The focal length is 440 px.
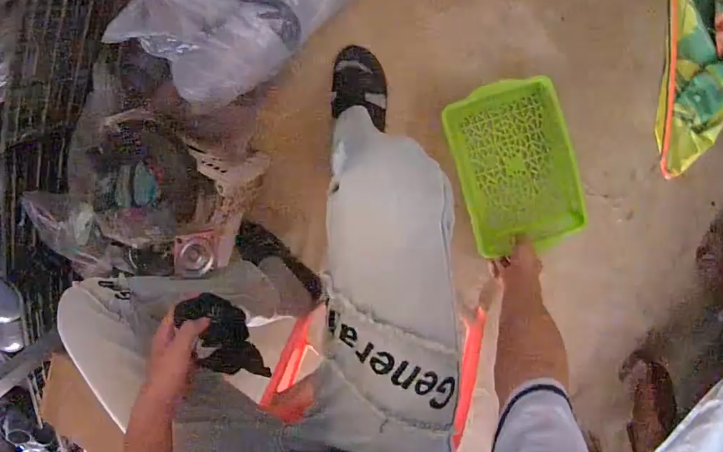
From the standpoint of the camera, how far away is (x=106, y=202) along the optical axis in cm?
75.4

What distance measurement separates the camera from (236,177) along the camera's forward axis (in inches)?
32.40

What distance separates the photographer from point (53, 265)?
2.607ft

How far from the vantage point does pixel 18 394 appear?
96.5 cm

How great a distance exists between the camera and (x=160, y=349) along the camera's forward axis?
48.2 cm

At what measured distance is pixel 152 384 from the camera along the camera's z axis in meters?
0.449

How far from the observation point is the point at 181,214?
769 millimetres

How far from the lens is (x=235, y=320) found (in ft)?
1.835

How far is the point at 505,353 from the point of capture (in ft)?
1.677
